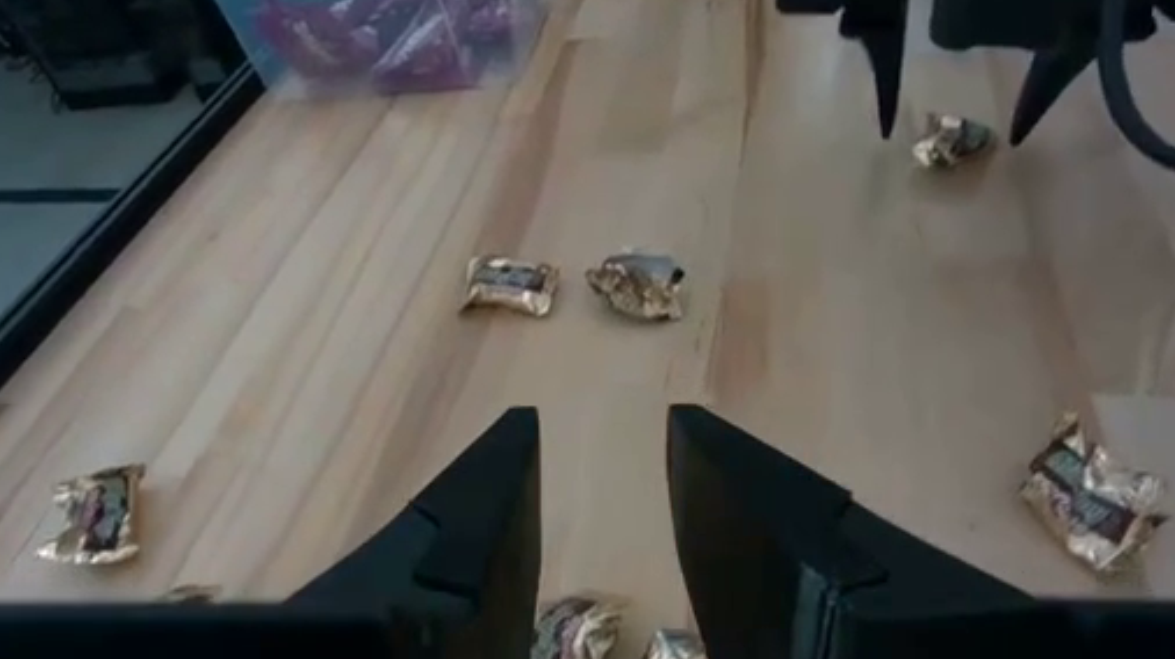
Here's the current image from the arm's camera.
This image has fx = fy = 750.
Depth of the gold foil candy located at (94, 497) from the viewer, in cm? 32.0 cm
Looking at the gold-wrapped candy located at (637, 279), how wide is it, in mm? 42 mm
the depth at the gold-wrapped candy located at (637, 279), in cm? 35.3 cm
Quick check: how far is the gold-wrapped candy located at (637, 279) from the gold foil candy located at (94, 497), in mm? 258 mm
